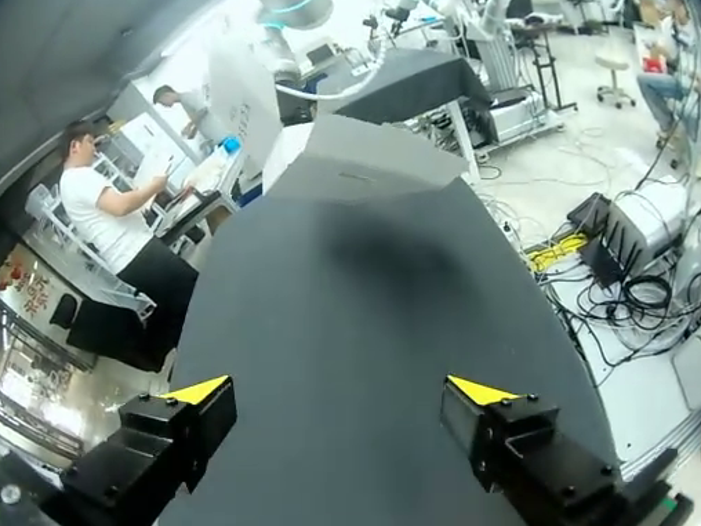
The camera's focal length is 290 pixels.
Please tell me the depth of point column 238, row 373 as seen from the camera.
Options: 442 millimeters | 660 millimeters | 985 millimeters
442 millimeters
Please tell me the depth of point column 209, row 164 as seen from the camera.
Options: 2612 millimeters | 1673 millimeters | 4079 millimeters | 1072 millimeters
1673 millimeters
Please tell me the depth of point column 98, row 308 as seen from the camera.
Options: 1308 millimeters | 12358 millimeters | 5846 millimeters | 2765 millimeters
1308 millimeters
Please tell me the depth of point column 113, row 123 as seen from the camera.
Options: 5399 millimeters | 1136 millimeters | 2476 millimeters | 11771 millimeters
2476 millimeters
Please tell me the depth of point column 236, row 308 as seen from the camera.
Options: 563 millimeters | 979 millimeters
563 millimeters
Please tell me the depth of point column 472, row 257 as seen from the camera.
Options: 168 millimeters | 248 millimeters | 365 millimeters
365 millimeters
